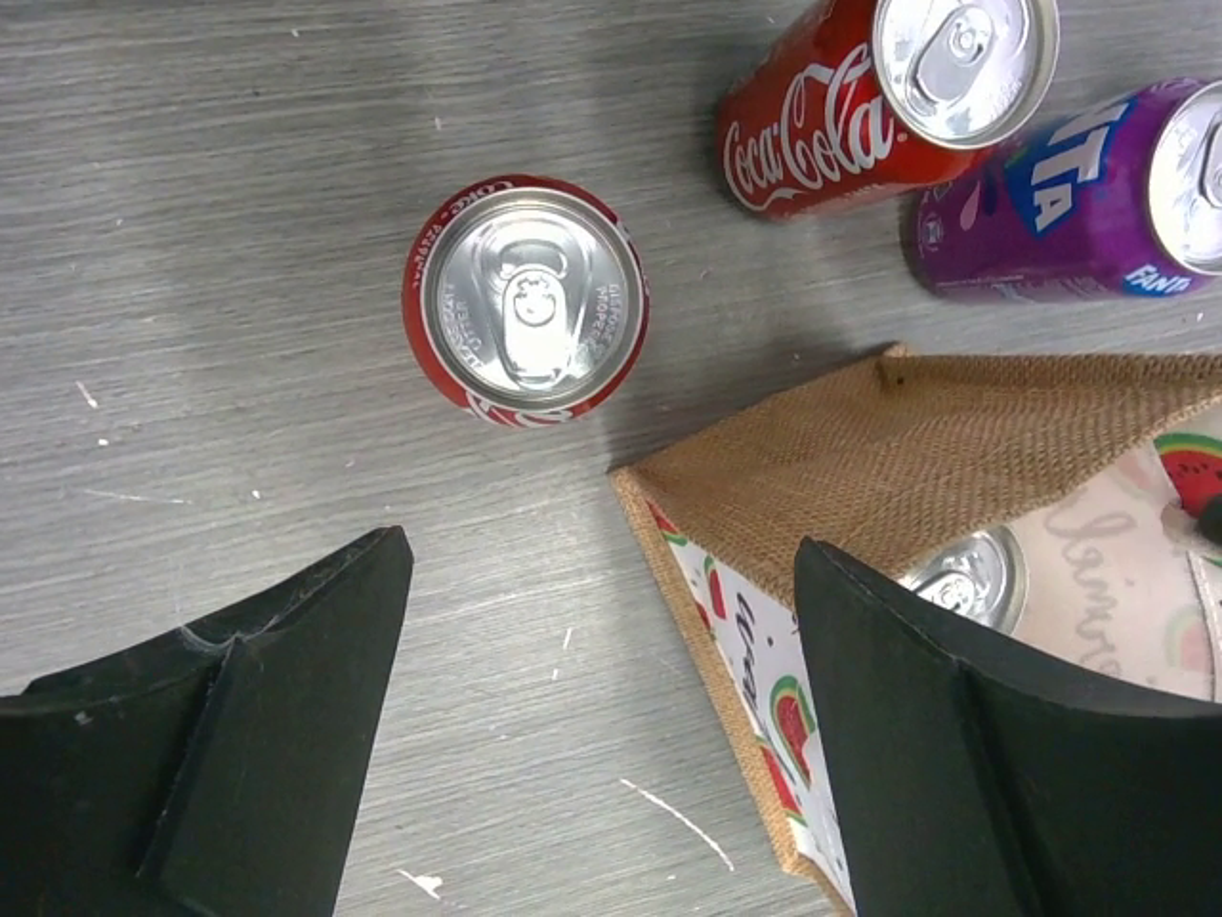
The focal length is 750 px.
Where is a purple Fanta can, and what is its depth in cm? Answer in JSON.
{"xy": [1096, 205], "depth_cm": 22.1}
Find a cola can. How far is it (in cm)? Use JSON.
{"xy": [524, 281], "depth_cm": 18.0}
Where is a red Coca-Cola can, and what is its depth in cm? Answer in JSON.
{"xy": [875, 100], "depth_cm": 19.3}
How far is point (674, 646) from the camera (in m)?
0.333
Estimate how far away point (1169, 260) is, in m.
0.218
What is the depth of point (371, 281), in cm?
28.1
